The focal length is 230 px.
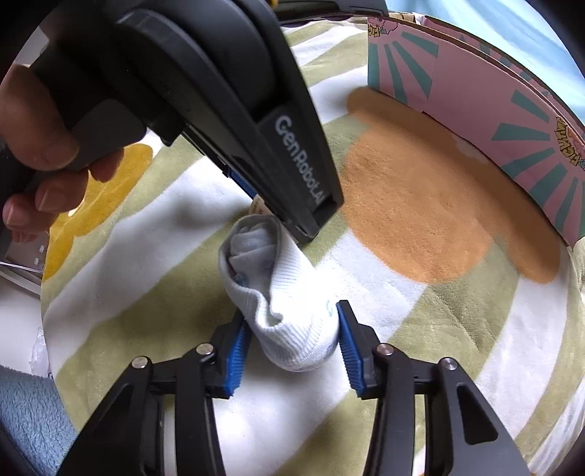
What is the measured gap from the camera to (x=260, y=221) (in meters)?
0.104

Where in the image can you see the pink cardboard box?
[475, 95]

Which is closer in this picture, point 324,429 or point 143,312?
point 324,429

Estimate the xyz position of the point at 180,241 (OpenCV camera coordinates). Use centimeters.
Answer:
(-8.2, -0.6, 14.9)

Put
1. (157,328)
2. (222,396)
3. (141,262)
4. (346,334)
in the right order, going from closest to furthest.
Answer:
1. (222,396)
2. (346,334)
3. (157,328)
4. (141,262)

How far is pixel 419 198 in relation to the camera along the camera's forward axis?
13.5cm

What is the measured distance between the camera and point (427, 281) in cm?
12.0

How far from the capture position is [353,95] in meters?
0.196

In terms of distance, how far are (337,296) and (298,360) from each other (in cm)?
5.2

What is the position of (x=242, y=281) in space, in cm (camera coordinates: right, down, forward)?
(-2.2, 1.4, 9.6)

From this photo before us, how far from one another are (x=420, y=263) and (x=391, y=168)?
0.072m

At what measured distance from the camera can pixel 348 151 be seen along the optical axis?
0.157 metres

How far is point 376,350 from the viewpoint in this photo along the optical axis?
75 mm

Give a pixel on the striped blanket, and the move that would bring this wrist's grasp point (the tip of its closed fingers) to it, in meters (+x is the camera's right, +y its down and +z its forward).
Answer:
(457,330), offset (0.100, 0.012, -0.025)

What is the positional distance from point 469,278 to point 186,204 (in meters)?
0.213

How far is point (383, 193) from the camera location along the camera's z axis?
141 mm

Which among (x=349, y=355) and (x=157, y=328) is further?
(x=157, y=328)

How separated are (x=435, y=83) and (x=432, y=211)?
139 millimetres

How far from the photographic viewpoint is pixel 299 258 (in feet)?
0.320

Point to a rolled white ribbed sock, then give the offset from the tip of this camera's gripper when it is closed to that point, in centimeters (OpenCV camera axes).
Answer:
[289, 322], offset (-0.2, -1.0, -4.8)
